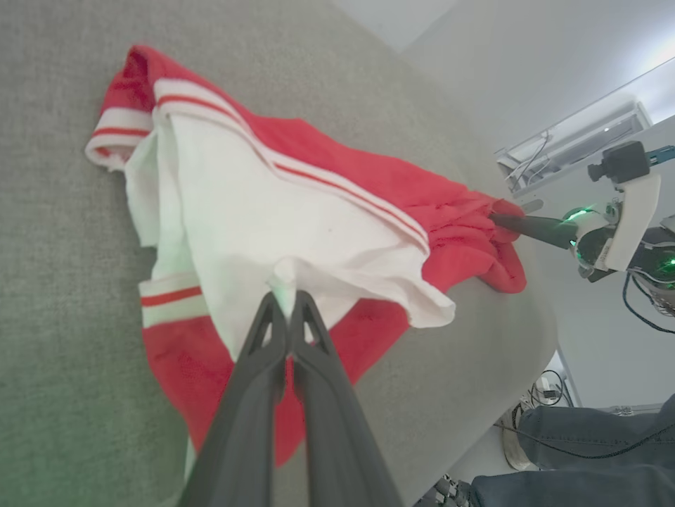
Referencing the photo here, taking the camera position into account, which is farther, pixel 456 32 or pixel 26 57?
pixel 456 32

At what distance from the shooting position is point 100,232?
132 mm

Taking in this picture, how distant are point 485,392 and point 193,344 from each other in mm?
291

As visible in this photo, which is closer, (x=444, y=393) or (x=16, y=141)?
(x=16, y=141)

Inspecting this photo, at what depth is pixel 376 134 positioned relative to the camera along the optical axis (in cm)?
34.4

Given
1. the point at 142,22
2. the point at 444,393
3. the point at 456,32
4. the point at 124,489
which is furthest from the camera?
the point at 456,32

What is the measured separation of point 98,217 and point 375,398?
18.8 cm

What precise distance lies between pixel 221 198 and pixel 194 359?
0.067 meters

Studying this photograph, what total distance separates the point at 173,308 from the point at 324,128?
0.662 feet

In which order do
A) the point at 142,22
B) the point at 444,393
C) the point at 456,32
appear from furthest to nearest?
the point at 456,32 → the point at 444,393 → the point at 142,22

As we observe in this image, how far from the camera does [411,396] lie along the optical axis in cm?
25.1

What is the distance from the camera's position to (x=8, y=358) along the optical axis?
3.94 inches

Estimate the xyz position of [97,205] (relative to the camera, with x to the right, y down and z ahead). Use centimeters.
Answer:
(-10.3, -2.1, 13.4)

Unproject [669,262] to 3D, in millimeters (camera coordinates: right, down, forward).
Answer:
(331, 9, 371)

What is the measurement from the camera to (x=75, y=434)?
4.28 inches

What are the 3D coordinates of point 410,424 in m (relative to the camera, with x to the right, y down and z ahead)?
(0.049, 0.116, 0.243)

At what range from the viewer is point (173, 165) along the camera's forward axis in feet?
0.426

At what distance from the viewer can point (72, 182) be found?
5.13 inches

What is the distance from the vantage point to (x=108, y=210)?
0.137m

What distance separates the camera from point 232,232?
0.448 feet

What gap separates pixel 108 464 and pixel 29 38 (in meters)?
0.193

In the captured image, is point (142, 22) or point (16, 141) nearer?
point (16, 141)

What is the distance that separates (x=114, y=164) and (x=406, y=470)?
0.806 feet
